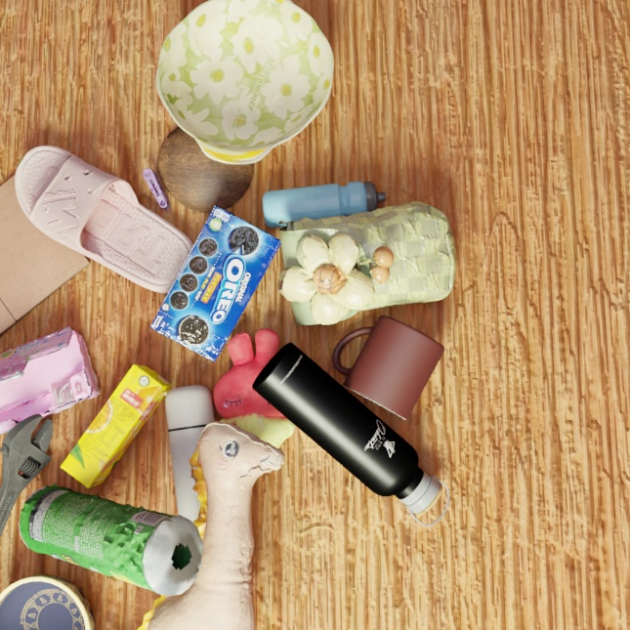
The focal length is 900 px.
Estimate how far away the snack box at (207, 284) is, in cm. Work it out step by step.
Edges: (249, 222), (181, 345)
True size ≈ 15.0 cm
Size in the image = √((249 - 181)² + (345 - 222)²) = 141 px
Depth = focal length × true size / size in the image = 900 × 15.0 / 141 = 95.7 cm
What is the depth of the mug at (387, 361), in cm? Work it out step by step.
Edges: (341, 339), (425, 385)
True size ≈ 9.9 cm
Size in the image = √((425 - 341)² + (385 - 339)²) = 96 px
Depth = focal length × true size / size in the image = 900 × 9.9 / 96 = 92.8 cm
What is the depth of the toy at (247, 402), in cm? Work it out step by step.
Edges: (258, 330), (279, 447)
True size ≈ 12.5 cm
Size in the image = √((279 - 258)² + (447 - 330)²) = 119 px
Depth = focal length × true size / size in the image = 900 × 12.5 / 119 = 94.5 cm
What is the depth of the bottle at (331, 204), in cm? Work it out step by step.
Edges: (263, 211), (385, 195)
True size ≈ 13.3 cm
Size in the image = √((385 - 263)² + (211 - 195)²) = 123 px
Depth = focal length × true size / size in the image = 900 × 13.3 / 123 = 97.3 cm
